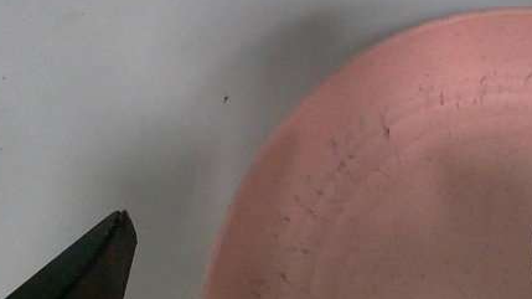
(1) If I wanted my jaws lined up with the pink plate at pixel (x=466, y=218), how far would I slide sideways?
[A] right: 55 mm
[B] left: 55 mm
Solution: A
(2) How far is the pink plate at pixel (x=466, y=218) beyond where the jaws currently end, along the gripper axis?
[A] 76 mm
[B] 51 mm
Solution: B
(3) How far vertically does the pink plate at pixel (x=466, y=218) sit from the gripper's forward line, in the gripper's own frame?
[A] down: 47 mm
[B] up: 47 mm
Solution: A
